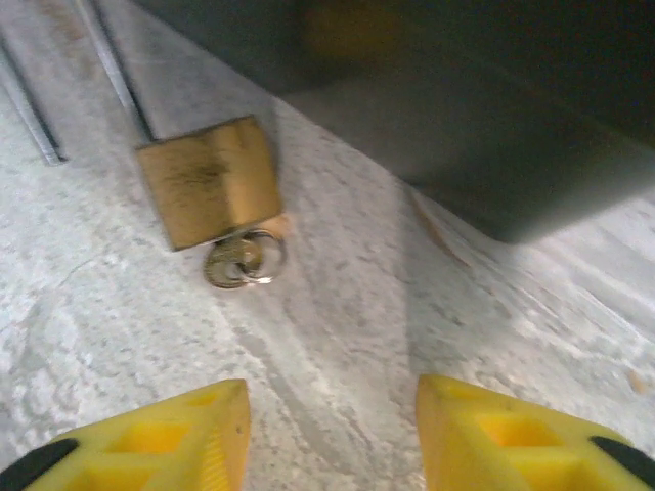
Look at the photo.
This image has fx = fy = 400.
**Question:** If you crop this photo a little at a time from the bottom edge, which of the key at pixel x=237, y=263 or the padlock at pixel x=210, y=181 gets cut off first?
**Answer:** the key

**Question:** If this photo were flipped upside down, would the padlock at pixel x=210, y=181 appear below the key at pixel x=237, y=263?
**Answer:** yes

